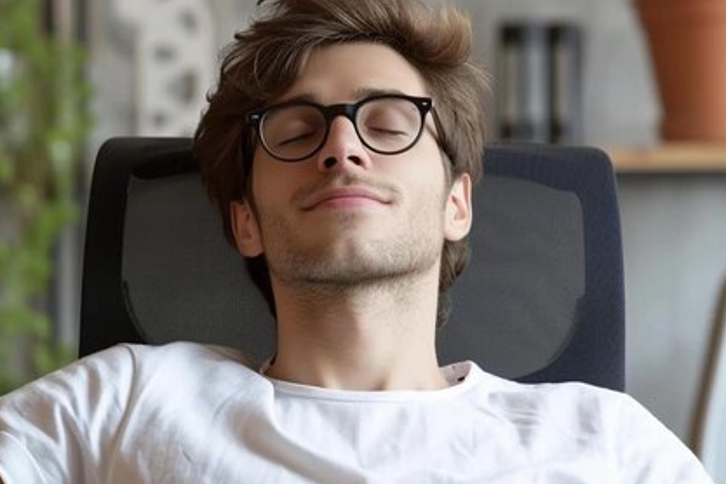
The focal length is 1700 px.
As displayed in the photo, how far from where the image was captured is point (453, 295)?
1670 mm

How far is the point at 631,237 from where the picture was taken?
3.10 meters

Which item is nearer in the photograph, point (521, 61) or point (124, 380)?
point (124, 380)

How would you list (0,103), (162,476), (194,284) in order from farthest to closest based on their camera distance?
(0,103) > (194,284) > (162,476)

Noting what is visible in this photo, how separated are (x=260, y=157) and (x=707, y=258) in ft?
5.66

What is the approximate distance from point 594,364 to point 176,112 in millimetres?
1575

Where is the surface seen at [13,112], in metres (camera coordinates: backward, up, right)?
(-2.85, 0.22, -0.59)

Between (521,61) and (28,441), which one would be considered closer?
(28,441)

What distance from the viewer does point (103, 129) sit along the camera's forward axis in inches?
122

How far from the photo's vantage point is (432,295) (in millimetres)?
1553

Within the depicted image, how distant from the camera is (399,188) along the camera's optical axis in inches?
58.8

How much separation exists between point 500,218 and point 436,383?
214 millimetres

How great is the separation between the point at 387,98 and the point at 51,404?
39cm

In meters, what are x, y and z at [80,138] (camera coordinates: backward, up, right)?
(-2.85, 0.17, -0.47)

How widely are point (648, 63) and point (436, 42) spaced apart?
1.57m

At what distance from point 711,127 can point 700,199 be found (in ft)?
1.16

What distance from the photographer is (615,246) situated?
164 cm

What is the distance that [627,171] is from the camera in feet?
9.24

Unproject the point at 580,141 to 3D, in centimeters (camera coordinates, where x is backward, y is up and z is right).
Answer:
(-297, 17, 38)

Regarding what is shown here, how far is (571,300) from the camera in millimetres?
1634

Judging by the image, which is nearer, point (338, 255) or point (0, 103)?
point (338, 255)

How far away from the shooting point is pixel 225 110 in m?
1.58

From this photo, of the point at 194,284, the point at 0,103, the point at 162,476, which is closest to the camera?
the point at 162,476
